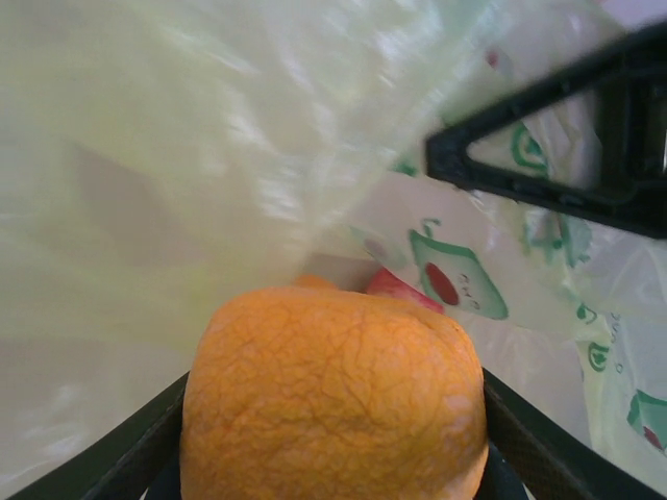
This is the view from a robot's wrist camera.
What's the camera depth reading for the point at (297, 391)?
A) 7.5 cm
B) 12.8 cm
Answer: A
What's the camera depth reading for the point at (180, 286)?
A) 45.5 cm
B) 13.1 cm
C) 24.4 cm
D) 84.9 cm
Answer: C
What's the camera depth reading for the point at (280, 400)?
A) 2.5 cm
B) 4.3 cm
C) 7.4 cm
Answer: C
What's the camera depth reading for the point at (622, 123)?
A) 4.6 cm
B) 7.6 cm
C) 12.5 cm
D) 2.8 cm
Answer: C
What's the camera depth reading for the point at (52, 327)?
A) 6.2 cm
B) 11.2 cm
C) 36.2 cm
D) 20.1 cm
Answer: D
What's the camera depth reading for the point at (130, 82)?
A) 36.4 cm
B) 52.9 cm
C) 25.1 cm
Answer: C
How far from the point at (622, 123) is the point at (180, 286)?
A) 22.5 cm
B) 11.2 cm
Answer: A
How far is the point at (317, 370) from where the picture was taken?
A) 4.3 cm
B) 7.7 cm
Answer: B
